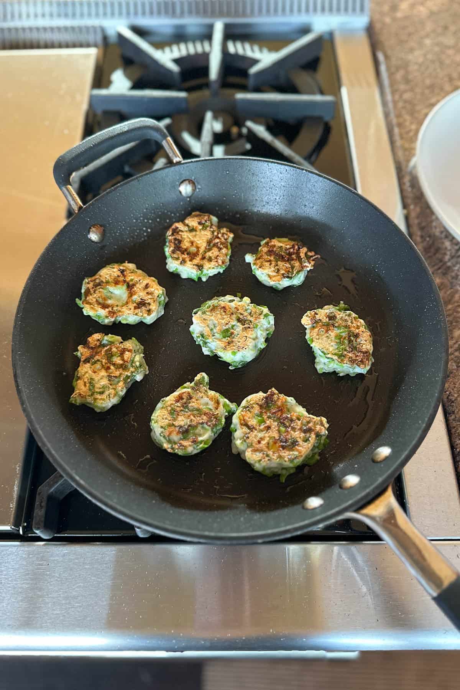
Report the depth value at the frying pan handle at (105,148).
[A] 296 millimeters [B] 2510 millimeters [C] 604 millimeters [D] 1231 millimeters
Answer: [C] 604 millimeters
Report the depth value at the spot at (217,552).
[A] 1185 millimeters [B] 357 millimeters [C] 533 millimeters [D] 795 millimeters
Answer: [C] 533 millimeters
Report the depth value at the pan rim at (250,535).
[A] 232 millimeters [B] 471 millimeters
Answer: [B] 471 millimeters
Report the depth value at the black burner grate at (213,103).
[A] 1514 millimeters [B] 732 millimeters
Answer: [B] 732 millimeters
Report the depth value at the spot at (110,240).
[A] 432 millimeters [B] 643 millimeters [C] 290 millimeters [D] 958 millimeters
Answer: [B] 643 millimeters
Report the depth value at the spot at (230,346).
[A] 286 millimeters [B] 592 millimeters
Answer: [B] 592 millimeters
